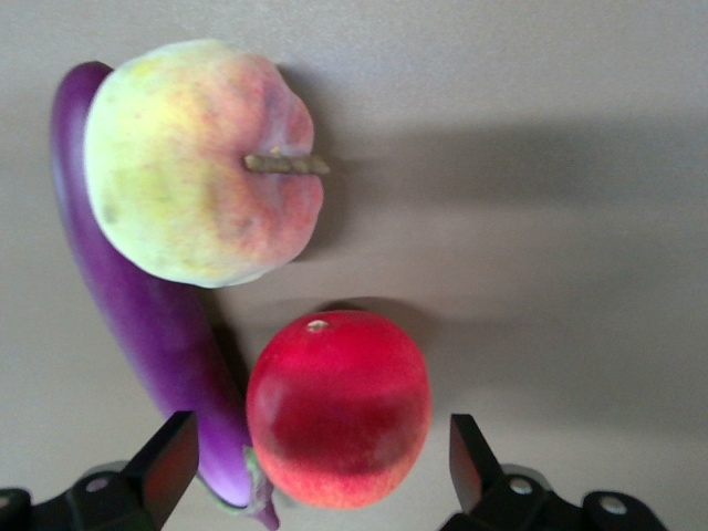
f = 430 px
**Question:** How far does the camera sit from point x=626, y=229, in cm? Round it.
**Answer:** Maybe 17cm.

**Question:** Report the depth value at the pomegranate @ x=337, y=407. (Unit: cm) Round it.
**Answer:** Its depth is about 16cm.

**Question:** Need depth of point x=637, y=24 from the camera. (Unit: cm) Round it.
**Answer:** 15cm, roughly.

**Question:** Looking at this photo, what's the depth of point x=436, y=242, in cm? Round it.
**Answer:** Estimated at 19cm.

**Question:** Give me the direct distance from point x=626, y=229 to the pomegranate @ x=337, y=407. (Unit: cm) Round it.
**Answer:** I get 13cm.

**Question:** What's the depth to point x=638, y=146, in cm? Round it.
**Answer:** Looks like 16cm.

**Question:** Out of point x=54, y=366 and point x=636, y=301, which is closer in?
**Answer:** Point x=636, y=301, it seems.

